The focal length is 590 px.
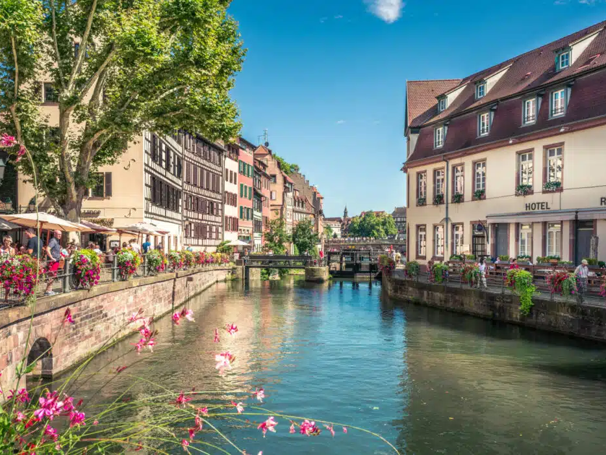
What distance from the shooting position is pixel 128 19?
17.9 m

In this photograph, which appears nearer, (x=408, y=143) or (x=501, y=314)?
(x=501, y=314)

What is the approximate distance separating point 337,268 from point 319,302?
101 ft

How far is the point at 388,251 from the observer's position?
51.9 meters

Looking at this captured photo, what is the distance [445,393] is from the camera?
40.3 ft

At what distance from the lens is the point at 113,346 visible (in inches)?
652

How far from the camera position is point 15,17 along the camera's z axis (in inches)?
592

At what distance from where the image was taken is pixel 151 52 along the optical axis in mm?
17079

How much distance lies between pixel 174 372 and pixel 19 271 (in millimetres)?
4826

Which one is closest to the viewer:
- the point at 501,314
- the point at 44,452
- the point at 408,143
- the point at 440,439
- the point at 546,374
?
the point at 44,452

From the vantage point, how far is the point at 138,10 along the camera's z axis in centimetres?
1794

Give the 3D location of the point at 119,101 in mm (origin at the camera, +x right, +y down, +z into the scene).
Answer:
(-5996, -4112, 19016)

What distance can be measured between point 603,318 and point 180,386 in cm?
1200

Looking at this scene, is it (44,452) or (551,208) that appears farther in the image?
(551,208)

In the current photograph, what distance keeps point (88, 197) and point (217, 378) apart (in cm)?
1910

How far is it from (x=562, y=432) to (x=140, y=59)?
14880mm

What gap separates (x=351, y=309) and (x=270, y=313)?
4.59m

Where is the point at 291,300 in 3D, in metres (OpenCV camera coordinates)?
(-0.63, 4.09, 32.94)

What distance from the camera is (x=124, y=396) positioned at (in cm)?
1085

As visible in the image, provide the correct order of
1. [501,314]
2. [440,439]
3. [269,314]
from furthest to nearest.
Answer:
[269,314]
[501,314]
[440,439]

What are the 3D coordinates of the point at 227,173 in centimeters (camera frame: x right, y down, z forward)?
(-724, -515, 5568)

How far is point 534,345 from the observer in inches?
689

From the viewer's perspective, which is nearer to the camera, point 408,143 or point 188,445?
point 188,445
